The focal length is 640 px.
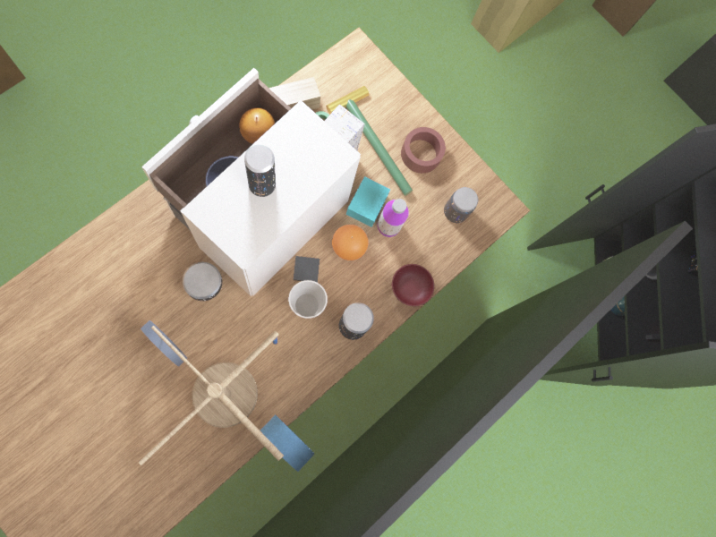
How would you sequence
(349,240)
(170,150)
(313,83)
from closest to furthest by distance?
1. (170,150)
2. (349,240)
3. (313,83)

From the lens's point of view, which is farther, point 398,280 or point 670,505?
point 670,505

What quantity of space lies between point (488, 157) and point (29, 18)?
185.1 centimetres

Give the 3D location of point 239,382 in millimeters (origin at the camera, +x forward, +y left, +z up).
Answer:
(1397, 261, -251)

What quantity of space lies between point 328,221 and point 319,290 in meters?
0.192

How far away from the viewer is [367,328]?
4.417ft

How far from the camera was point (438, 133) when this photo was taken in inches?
61.02

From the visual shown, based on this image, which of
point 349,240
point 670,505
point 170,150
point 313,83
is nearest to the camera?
point 170,150

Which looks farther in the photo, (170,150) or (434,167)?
(434,167)

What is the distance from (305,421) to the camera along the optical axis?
2205mm

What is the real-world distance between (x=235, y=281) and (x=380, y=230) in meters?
0.359

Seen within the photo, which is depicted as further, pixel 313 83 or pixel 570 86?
pixel 570 86

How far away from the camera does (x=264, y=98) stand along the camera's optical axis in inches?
53.79

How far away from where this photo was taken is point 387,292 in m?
1.495

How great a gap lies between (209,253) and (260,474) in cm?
104.4

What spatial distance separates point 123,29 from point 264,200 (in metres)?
1.641

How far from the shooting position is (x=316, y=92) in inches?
60.13

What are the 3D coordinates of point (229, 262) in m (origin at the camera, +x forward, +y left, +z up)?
(1.265, 0.256, 0.012)

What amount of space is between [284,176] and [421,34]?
1618 mm

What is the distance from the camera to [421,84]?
2553 mm

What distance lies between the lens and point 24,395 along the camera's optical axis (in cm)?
135.6

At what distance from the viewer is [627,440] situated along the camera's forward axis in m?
2.313

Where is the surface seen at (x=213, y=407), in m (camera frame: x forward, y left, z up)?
(1.379, 0.314, -0.302)
